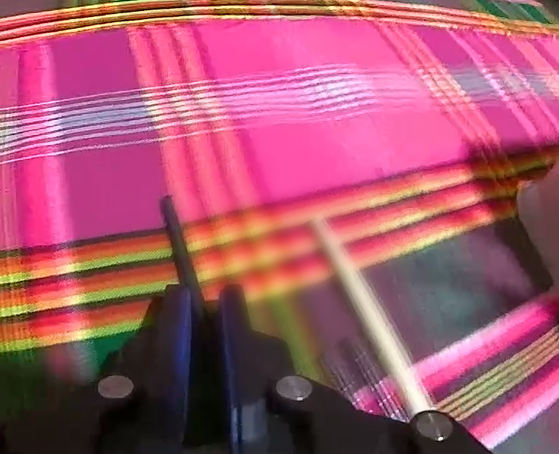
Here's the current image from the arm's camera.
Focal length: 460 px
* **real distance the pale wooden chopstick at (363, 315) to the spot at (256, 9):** 16.6 cm.
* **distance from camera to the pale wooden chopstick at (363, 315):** 13.9 cm.
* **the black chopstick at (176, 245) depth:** 13.7 cm.
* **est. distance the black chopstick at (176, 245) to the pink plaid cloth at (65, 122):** 6.5 cm.
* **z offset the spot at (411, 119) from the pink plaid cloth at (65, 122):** 5.0 cm.
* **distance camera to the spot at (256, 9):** 22.0 cm.
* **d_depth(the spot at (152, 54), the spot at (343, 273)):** 3.6 cm.
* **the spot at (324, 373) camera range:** 12.8 cm.
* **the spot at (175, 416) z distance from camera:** 7.7 cm.
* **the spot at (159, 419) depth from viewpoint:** 7.6 cm.
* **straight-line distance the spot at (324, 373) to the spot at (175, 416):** 6.0 cm.
